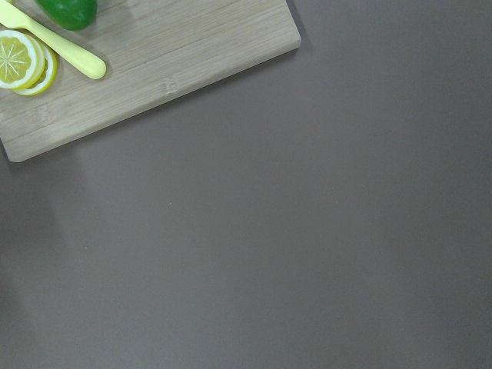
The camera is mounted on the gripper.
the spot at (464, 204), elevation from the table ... 0.0 inches.
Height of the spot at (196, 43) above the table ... 0.6 inches.
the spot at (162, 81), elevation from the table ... 0.6 inches.
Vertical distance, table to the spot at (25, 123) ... 0.6 inches.
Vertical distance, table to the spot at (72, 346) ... 0.0 inches.
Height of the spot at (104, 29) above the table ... 0.6 inches.
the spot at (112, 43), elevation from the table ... 0.6 inches.
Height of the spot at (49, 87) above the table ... 0.7 inches.
